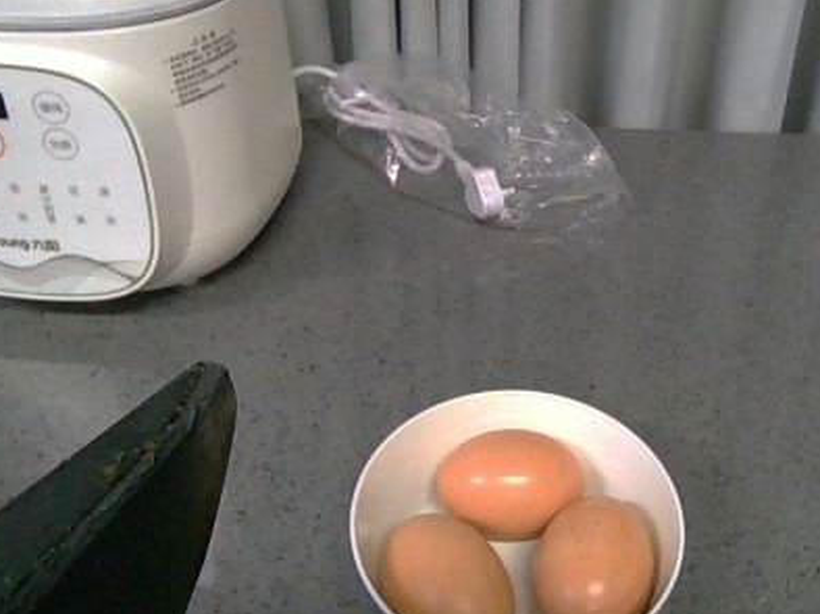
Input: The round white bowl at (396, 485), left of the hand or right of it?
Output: Looks like left.
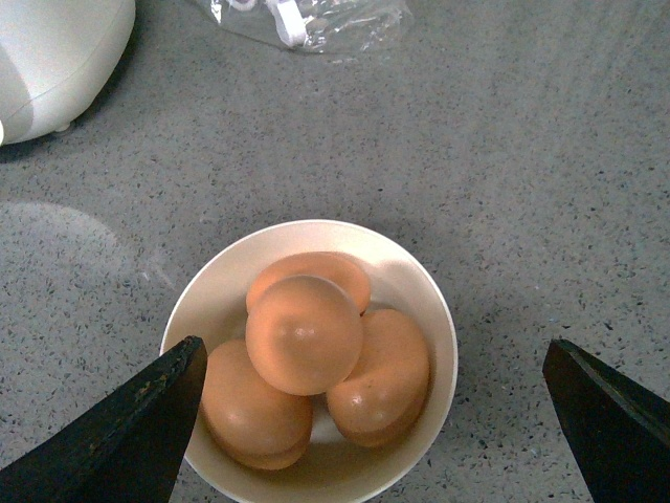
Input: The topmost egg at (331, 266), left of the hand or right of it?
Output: Looks like left.
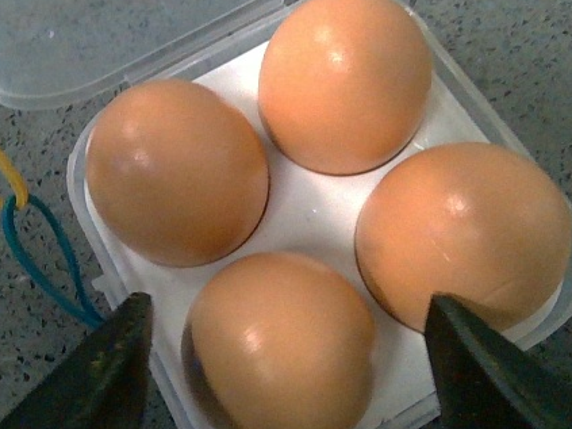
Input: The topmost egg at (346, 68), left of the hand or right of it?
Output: Looks like right.
